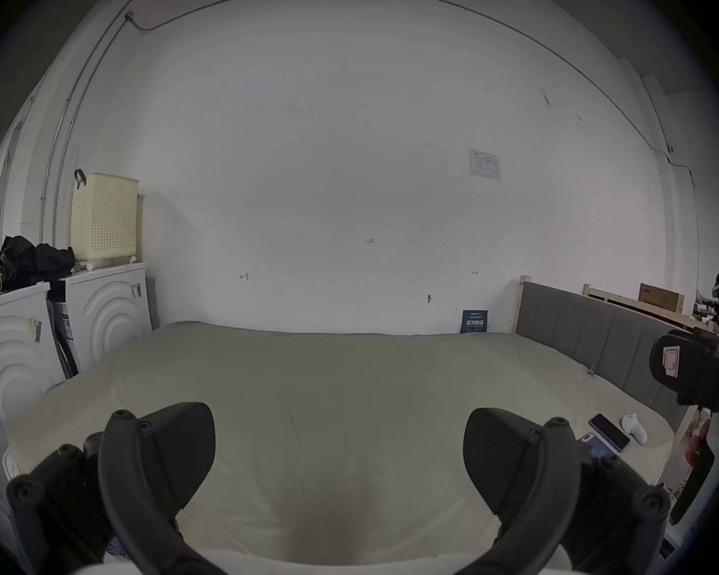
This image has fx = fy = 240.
Input: depth from camera for the point at [438, 342]
Measure in m. Answer in a sentence.
Output: The distance between the lens and the point at [438, 342] is 1.100m.
Input: How far from the camera would you say the point at [431, 212] is in m? Answer in a sentence.
Output: Judging by eye, the point at [431, 212] is 1.193m from the camera.
Input: Please verify whether the lens is less than 2.5m from the point at [273, 341]. (yes/no)
Output: Yes
Input: In this picture, how far from the camera is the point at [375, 168] in m? Answer in a sentence.
Output: Judging by eye, the point at [375, 168] is 1.129m from the camera.
Input: Quick one: depth of the point at [316, 370] in m? Tell me briefly.
Output: Measured from the camera, the point at [316, 370] is 0.769m away.
Input: The point at [438, 342] from the point at [375, 168], distance in m? Tell me briefly.
Output: Straight-line distance, the point at [438, 342] to the point at [375, 168]: 0.916m.
Input: From this vantage point, how far off is the point at [513, 173] in m? Answer in a sentence.
Output: From the viewpoint of this photo, the point at [513, 173] is 1.204m away.
